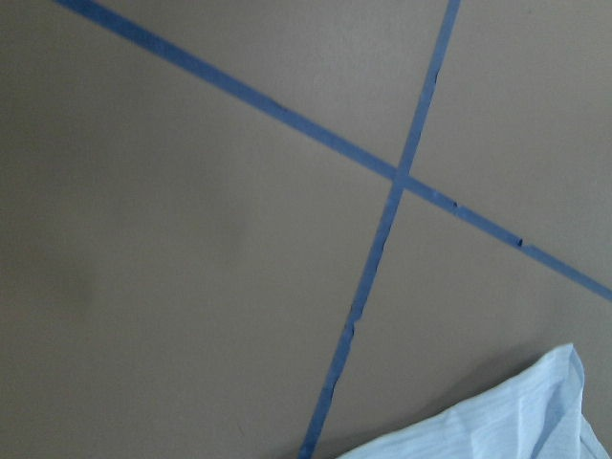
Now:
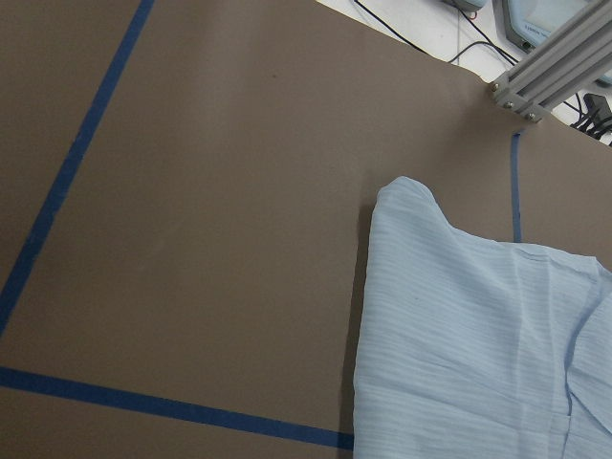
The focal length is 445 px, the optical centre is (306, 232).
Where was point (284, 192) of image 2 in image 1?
out of view
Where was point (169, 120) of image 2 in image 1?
out of view
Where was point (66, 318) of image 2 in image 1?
out of view
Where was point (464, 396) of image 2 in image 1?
out of view
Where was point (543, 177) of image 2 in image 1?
out of view
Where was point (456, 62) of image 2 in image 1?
out of view
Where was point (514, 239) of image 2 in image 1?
out of view
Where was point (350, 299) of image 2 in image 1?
out of view
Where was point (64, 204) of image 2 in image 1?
out of view
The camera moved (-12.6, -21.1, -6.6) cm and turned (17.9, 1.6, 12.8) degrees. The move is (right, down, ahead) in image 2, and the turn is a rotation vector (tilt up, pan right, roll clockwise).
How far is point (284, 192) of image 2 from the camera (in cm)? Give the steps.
Match in image 1: out of view, so can't triangulate
Depth by eye ≈ 35.9 cm
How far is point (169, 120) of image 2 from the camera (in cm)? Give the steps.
Match in image 1: out of view, so can't triangulate
Depth by eye ≈ 34.2 cm
